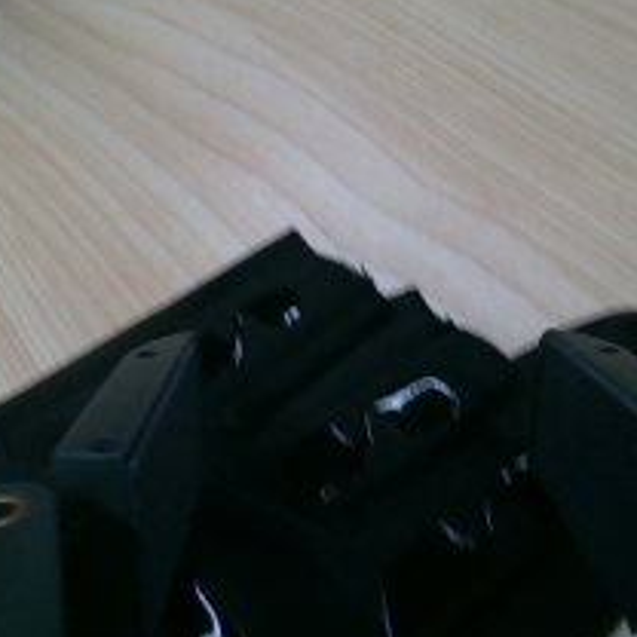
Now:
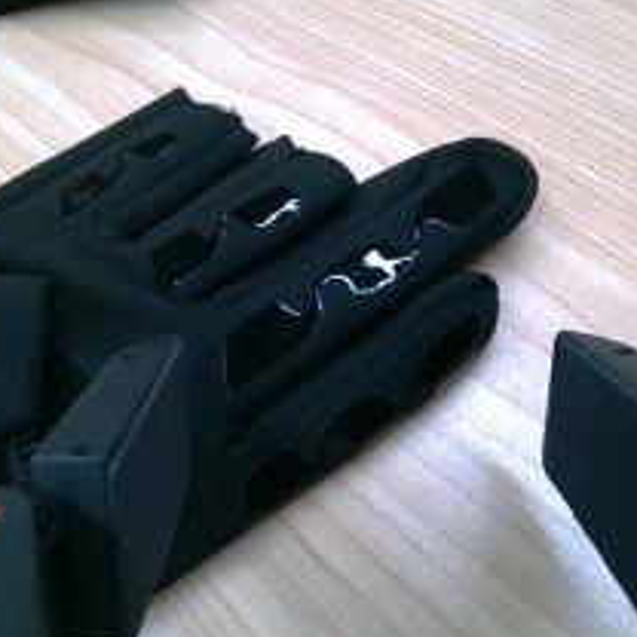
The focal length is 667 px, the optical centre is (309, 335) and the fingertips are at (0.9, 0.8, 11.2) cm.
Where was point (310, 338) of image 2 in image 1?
[482, 578]
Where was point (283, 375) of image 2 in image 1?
[450, 624]
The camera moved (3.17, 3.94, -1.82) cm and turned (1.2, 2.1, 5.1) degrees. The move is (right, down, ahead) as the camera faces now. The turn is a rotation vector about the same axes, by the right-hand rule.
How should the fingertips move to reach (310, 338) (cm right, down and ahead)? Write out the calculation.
Same point in image 1: (482, 578)
Lens distortion: small
Corrected for the turn = (482, 578) rotated by (-1.2, -2.1, -5.1) degrees = (479, 576)
Parallax in y = 576 - 338 = 238 px
Pixels from centre = 576 - 335 = 241 px
Depth = (focal length × move down - pixels from centre × move ahead) / parallax = (667 × 3.94 - 241 × (-1.82)) / 238 = (2627.98 - (-438.62)) / 238 = 3066.6 / 238 = 12.9 cm
Right of the camera = (x - centre x) × depth / focal length = (310 - 309) × 12.9 / 667 = 0.0 cm
Down from the camera = (y - centre y) × depth / focal length = (338 - 335) × 12.9 / 667 = 0.1 cm
Offset = (right, down, depth) - fingertips = (0.0, 0.1, 12.9) - (0.9, 0.8, 11.2) = (-0.9, -0.7, 1.7) cm
Between the fingers? no
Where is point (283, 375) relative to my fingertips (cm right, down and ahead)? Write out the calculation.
Same point in image 1: (450, 624)
Lens distortion: small
Corrected for the turn = (450, 624) rotated by (-1.2, -2.1, -5.1) degrees = (452, 626)
Parallax in y = 626 - 375 = 251 px
Pixels from centre = 626 - 335 = 291 px
Depth = (focal length × move down - pixels from centre × move ahead) / parallax = (667 × 3.94 - 291 × (-1.82)) / 251 = (2627.98 - (-529.62)) / 251 = 3157.6 / 251 = 12.6 cm
Right of the camera = (x - centre x) × depth / focal length = (283 - 309) × 12.6 / 667 = -0.5 cm
Down from the camera = (y - centre y) × depth / focal length = (375 - 335) × 12.6 / 667 = 0.8 cm
Offset = (right, down, depth) - fingertips = (-0.5, 0.8, 12.6) - (0.9, 0.8, 11.2) = (-1.4, 0.0, 1.4) cm
Between the fingers? maybe
